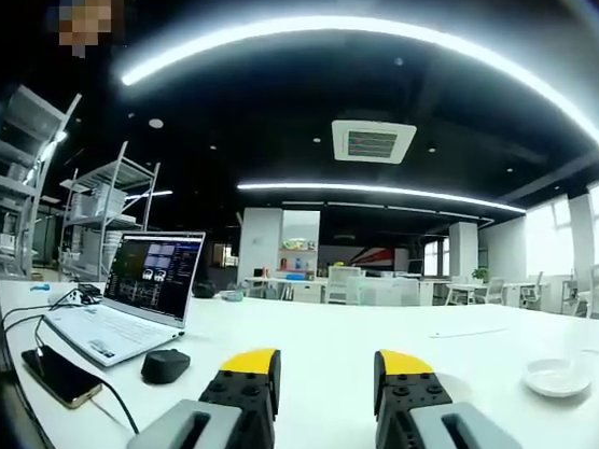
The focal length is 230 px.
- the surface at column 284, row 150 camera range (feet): 10.6
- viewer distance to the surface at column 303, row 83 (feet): 6.4
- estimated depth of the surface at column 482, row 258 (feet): 17.2
